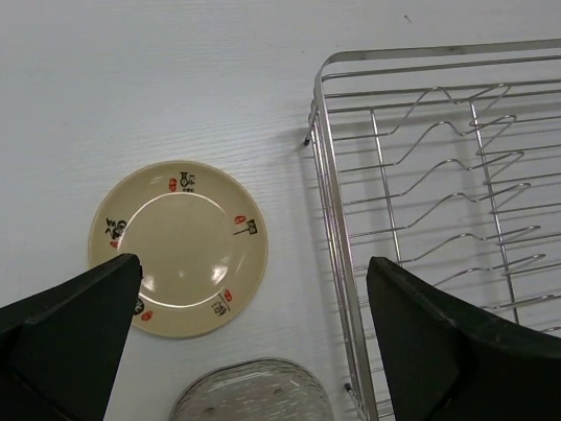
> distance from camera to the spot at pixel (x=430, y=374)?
About 9.2 cm from the camera.
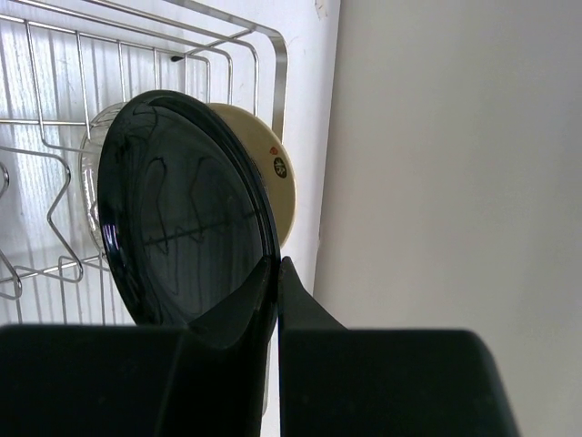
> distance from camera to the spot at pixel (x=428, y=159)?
About 50.0 cm from the camera.
